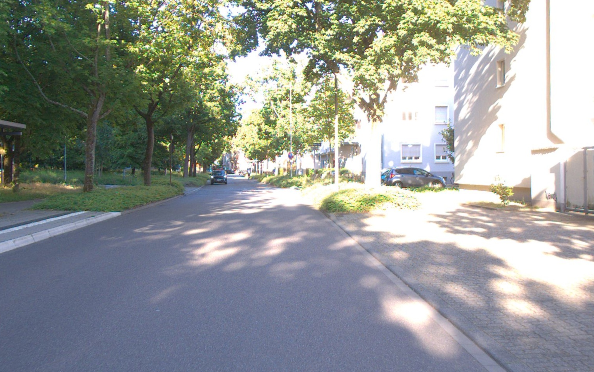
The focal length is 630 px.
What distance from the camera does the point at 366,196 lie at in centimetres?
2034

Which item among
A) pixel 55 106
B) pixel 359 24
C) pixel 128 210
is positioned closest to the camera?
pixel 359 24

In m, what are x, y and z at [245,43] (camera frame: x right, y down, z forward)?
(-2.18, -5.79, 26.65)

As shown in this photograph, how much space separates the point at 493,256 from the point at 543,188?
12007mm

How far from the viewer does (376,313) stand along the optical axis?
6.71 m

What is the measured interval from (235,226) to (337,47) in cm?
779

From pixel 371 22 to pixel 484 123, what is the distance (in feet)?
40.8

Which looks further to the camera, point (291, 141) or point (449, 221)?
point (291, 141)

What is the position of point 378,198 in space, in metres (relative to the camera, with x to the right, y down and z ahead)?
(2.63, 0.39, 20.28)

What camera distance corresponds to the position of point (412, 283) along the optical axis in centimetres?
856

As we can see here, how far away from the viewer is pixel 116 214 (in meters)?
20.7

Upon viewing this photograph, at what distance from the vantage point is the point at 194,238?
13.3m

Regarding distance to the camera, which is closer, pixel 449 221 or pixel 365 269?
pixel 365 269

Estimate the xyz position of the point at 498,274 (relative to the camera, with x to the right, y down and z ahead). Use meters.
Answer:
(2.76, 1.15, 8.67)

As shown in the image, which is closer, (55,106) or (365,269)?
(365,269)

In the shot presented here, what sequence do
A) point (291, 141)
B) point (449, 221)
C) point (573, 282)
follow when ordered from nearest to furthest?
point (573, 282), point (449, 221), point (291, 141)

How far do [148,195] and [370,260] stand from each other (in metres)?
18.7

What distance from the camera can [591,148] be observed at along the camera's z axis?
1814 centimetres

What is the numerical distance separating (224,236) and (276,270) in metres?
4.51

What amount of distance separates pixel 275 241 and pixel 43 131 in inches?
729

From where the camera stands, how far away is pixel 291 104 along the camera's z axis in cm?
6781

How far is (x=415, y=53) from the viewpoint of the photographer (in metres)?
18.8

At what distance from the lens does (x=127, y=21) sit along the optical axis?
90.3 ft
